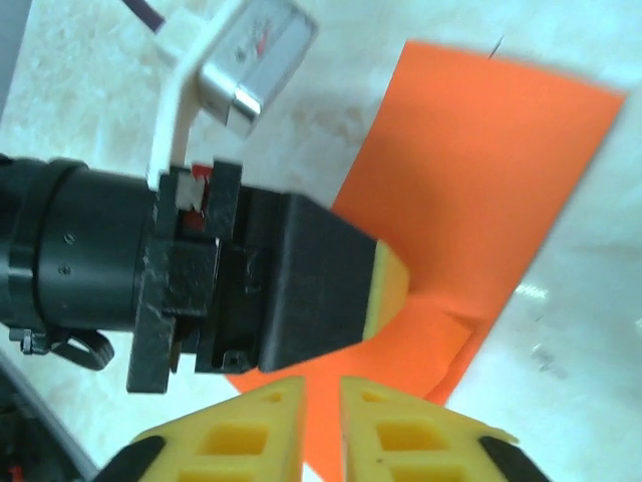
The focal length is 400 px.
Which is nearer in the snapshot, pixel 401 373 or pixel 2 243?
pixel 2 243

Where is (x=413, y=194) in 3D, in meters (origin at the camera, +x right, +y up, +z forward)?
(0.043, 0.023, 0.182)

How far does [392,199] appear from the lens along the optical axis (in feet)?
0.614

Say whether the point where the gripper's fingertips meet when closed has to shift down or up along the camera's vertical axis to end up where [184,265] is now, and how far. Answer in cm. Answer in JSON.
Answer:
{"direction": "up", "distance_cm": 3.0}

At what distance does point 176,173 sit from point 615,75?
16.0 centimetres

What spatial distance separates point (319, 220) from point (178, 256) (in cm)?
4.3

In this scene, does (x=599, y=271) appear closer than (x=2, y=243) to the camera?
No

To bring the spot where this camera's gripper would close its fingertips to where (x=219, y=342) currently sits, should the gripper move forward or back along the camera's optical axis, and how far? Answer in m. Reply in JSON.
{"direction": "forward", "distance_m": 0.027}

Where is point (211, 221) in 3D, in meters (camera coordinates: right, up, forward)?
(-0.030, 0.006, 0.107)

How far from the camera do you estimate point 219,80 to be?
0.399 feet

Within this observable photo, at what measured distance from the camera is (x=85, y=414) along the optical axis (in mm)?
303

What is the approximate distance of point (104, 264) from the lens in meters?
0.111

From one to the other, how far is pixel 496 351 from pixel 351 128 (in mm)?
125

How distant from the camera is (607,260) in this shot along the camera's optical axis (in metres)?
0.140

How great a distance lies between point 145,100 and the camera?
30.8 centimetres

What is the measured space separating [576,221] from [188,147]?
23.4 centimetres

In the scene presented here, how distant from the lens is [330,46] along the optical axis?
0.217 meters

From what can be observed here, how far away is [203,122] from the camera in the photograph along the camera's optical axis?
0.267 metres

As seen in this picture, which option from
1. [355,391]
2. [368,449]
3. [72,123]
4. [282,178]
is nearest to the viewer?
[368,449]

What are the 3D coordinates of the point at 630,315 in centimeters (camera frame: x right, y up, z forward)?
(10.7, -2.4, 13.5)

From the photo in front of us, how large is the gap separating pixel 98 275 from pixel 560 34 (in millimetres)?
190

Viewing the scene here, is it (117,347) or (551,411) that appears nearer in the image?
(551,411)

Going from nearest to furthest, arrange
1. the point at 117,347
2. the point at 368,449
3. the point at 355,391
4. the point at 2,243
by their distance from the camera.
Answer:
the point at 368,449
the point at 355,391
the point at 2,243
the point at 117,347

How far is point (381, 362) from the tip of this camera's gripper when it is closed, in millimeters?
93

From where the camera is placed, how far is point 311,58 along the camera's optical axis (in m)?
0.223

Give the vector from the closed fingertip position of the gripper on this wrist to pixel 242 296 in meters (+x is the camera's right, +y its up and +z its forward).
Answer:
(-0.025, 0.020, 0.027)

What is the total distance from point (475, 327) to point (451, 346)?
13 mm
